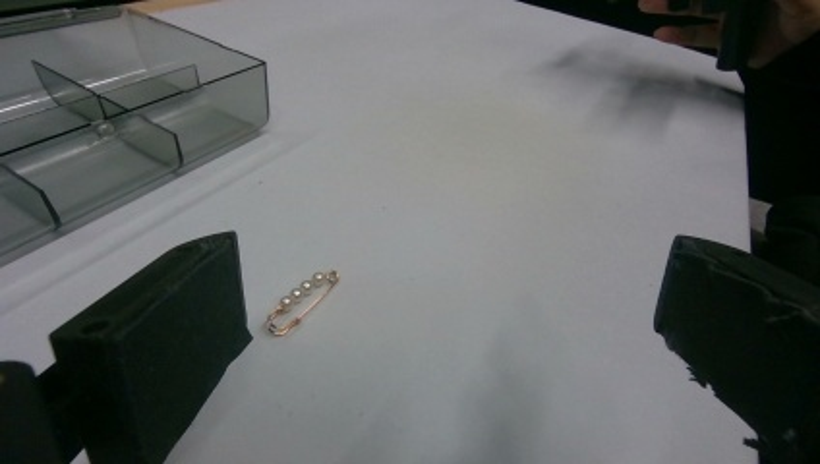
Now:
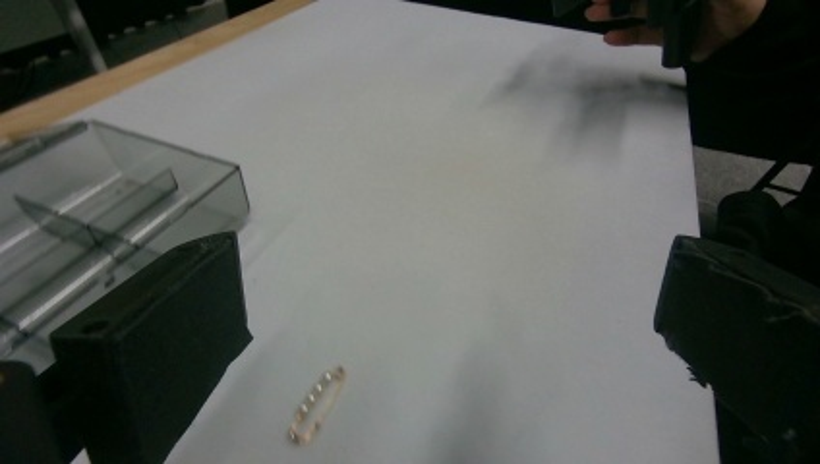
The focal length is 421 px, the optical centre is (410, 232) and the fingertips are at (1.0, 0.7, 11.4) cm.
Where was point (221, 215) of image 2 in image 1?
[236, 120]
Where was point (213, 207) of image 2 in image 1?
[229, 113]
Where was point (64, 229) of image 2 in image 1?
[73, 95]
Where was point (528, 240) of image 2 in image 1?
[558, 198]
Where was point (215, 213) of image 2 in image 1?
[230, 118]
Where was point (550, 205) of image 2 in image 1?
[584, 171]
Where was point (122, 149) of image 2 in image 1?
[151, 43]
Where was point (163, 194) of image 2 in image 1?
[181, 91]
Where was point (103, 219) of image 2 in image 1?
[116, 97]
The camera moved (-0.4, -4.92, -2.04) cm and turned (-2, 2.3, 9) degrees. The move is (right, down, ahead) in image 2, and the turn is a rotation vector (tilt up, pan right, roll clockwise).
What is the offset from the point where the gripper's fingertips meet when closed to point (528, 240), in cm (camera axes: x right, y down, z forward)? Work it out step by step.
Match in image 1: (558, 198)
Lens distortion: small
Without the rotation = (558, 198) rotated by (2, -2.3, -9) degrees = (532, 162)
Parallax in y = 162 − 240 = -78 px
Pixels from centre = 162 − 232 = -70 px
Depth = (focal length × move down − pixels from centre × move ahead) / parallax = (421 × (-4.92) − (-70) × (-2.04)) / (-78) = (-2071.32 − 142.8) / (-78) = -2214.12 / (-78) = 28.4 cm
Right of the camera = (x − centre x) × depth / focal length = (528 − 410) × 28.4 / 421 = 8.0 cm
Down from the camera = (y − centre y) × depth / focal length = (240 − 232) × 28.4 / 421 = 0.5 cm
Offset = (right, down, depth) − fingertips = (8.0, 0.5, 28.4) − (1.0, 0.7, 11.4) = (7.0, -0.2, 17.0) cm
Would the fingertips close on that exact spot? no
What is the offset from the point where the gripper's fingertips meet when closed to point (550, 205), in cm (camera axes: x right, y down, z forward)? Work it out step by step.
Match in image 1: (584, 171)
Lens distortion: small
Without the rotation = (584, 171) rotated by (2, -2.3, -9) degrees = (553, 132)
Parallax in y = 132 − 205 = -73 px
Pixels from centre = 132 − 232 = -100 px
Depth = (focal length × move down − pixels from centre × move ahead) / parallax = (421 × (-4.92) − (-100) × (-2.04)) / (-73) = (-2071.32 − 204) / (-73) = -2275.32 / (-73) = 31.2 cm
Right of the camera = (x − centre x) × depth / focal length = (550 − 410) × 31.2 / 421 = 10.4 cm
Down from the camera = (y − centre y) × depth / focal length = (205 − 232) × 31.2 / 421 = -2.0 cm
Offset = (right, down, depth) − fingertips = (10.4, -2.0, 31.2) − (1.0, 0.7, 11.4) = (9.4, -2.7, 19.8) cm
Would the fingertips close on that exact spot? no
